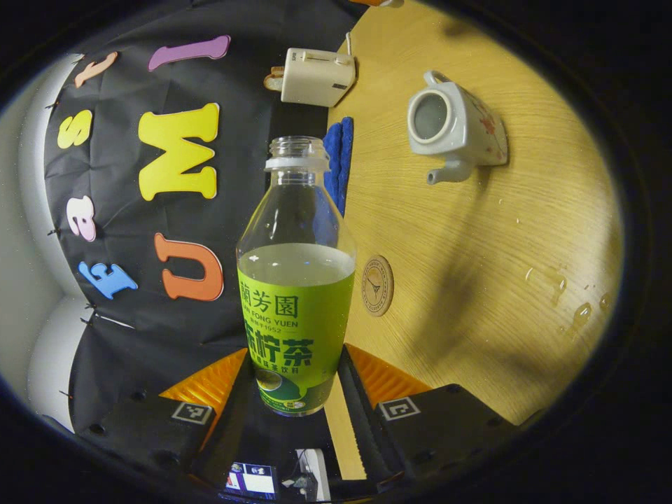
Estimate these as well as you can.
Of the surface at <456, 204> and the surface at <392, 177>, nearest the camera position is the surface at <456, 204>.
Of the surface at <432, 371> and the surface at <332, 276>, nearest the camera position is the surface at <332, 276>.
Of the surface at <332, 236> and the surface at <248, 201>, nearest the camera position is the surface at <332, 236>.
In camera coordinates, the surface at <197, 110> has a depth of 0.434 metres.
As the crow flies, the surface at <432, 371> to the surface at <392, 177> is 0.267 metres.
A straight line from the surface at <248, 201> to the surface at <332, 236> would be 0.584 metres long.
